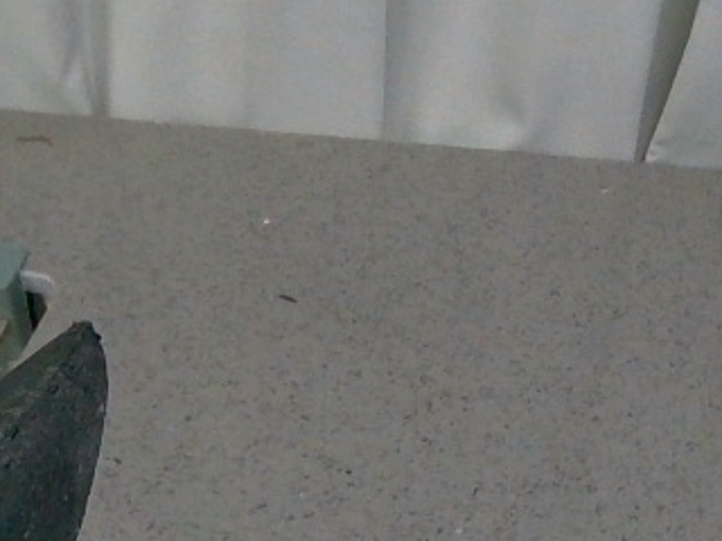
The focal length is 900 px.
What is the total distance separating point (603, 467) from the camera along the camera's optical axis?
437 mm

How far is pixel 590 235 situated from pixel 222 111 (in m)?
0.28

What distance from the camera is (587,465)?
17.22 inches

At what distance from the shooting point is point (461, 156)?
65.1cm

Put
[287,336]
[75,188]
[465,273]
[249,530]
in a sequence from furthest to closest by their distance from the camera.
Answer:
[75,188]
[465,273]
[287,336]
[249,530]

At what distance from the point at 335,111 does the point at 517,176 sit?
0.14 m

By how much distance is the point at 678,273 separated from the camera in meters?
0.56

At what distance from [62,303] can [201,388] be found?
0.352ft

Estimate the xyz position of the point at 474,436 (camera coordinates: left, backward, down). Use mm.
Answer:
(-56, -448, 80)

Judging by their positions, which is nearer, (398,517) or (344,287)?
(398,517)

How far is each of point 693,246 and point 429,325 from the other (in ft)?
0.64

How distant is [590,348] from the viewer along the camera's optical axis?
0.50 metres

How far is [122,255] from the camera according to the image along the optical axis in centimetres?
54.8

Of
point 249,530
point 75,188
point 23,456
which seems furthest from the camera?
point 75,188

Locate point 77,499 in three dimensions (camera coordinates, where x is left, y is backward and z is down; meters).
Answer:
(0.029, -0.096, 0.023)

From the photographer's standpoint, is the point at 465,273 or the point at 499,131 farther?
the point at 499,131

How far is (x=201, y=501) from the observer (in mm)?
413

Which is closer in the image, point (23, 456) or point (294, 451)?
point (23, 456)

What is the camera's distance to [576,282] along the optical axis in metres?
0.54

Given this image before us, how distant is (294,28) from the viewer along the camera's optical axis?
2.015 feet

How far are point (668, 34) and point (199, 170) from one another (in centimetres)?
33.8

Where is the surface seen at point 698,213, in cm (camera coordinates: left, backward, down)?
(-23.1, -60.7, -3.9)

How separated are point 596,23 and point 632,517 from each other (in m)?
0.33
